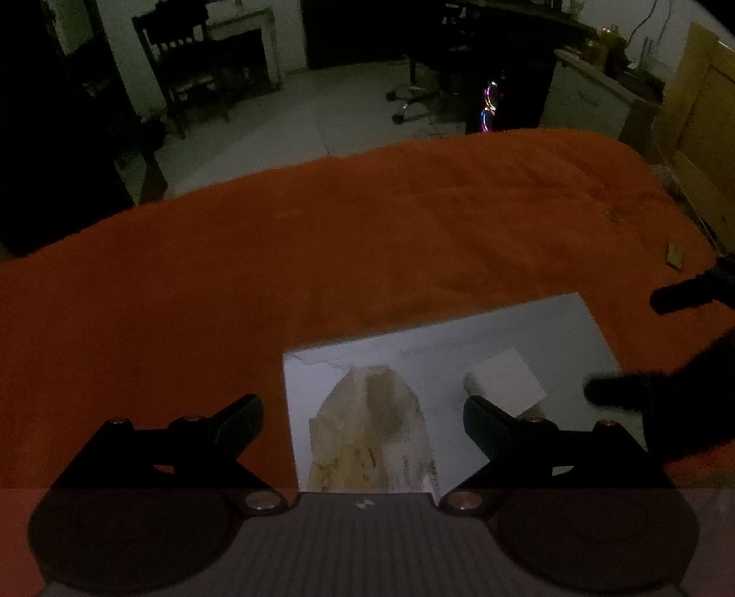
is pixel 425,323 behind pixel 241,226 depth-wise
Answer:
no
Say the depth of pixel 102,322. Roughly is fine.
Answer:
377mm
From the camera's point of view, which is nearer: pixel 254,98 or pixel 211,537?
Answer:
pixel 211,537
Distance of pixel 425,178 from the lens? Roughly is fine.
Answer:
522mm
Pixel 211,537 from pixel 102,322, distance? Roughly is fine.
Answer:
481mm
What is the distance between pixel 425,323 and pixel 241,226, measured point to point? Roughly is fine.
Answer:
305mm
Could you estimate how far pixel 324,183 is from the camera? Roughly is fine.
Answer:
525mm
